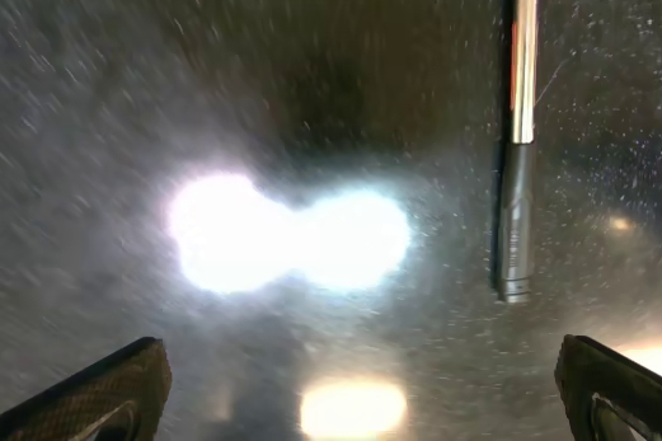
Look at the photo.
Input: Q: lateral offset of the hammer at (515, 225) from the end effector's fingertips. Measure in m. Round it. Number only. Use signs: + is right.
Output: +0.07
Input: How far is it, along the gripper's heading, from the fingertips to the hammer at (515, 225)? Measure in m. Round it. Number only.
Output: 0.10
